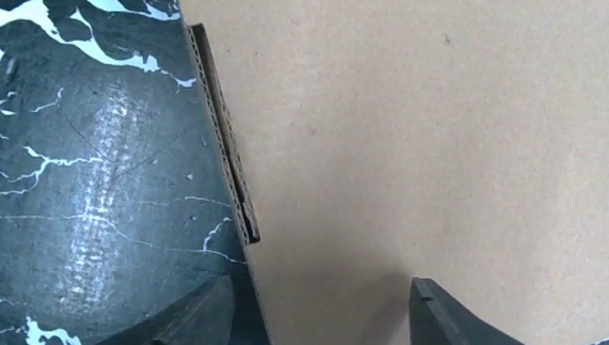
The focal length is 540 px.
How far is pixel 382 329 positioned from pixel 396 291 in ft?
0.04

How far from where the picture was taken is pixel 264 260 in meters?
0.15

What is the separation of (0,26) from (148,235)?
0.292 ft

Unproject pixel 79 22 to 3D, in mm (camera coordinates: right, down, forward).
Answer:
(-80, -53, 204)

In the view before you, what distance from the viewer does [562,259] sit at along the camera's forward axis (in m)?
0.16

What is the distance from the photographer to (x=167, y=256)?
0.20m

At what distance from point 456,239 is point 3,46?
17.0cm

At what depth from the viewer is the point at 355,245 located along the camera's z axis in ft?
0.49

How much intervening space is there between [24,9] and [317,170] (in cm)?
12.9

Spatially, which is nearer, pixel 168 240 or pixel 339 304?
pixel 339 304

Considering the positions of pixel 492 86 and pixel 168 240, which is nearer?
pixel 492 86

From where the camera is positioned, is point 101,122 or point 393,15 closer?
point 393,15

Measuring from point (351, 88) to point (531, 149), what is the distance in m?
0.06

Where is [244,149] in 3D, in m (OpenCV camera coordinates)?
(-0.016, -0.006, 0.147)

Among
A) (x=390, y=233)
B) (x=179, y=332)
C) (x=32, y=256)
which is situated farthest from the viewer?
(x=32, y=256)

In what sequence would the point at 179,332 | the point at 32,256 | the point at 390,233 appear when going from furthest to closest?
the point at 32,256
the point at 390,233
the point at 179,332

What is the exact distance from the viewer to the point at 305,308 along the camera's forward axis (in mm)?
150

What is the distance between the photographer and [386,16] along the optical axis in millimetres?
151

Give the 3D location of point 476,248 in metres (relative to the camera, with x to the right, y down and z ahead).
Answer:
(0.051, 0.022, 0.152)

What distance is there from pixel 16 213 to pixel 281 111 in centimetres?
11.5

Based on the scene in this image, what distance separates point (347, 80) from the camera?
0.15 meters

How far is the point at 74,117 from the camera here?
20.3cm

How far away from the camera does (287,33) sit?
149mm
